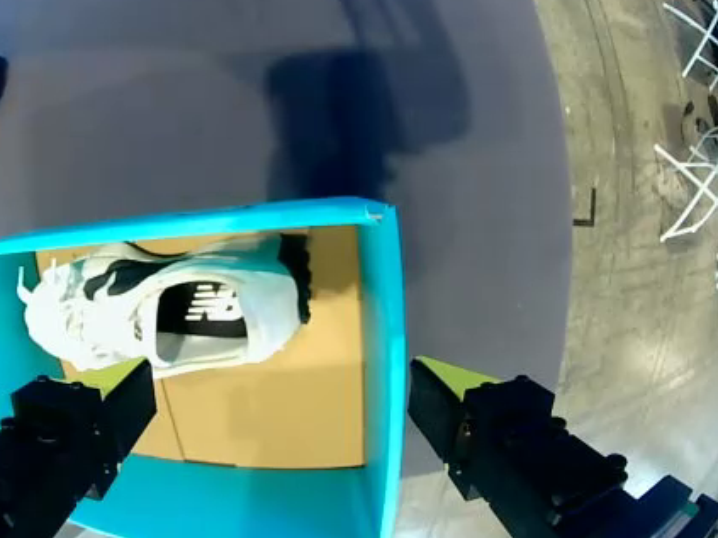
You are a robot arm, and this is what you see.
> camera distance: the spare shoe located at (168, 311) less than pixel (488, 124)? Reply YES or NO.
YES
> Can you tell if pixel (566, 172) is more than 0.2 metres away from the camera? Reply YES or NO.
YES
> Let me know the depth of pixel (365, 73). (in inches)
Estimated at 11.4 inches.
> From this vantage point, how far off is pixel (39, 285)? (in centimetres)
Close to 22.9 centimetres.
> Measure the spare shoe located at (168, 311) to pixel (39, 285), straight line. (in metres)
Best guess: 0.134 metres.
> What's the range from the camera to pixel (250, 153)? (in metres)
It's roughly 0.293 metres from the lens.
